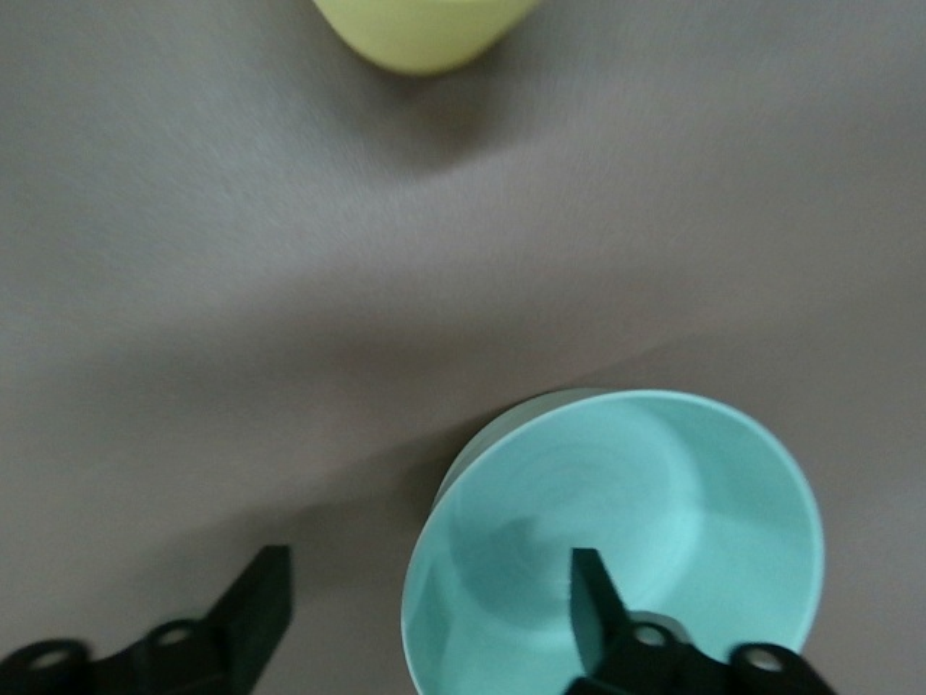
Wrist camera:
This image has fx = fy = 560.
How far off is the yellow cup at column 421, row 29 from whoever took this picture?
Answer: approximately 13.1 centimeters
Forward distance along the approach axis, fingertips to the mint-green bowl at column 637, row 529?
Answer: approximately 3.5 centimeters
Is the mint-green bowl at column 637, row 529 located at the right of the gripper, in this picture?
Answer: yes
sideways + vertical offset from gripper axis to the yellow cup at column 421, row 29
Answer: left: 0.0 centimeters and up: 14.1 centimeters
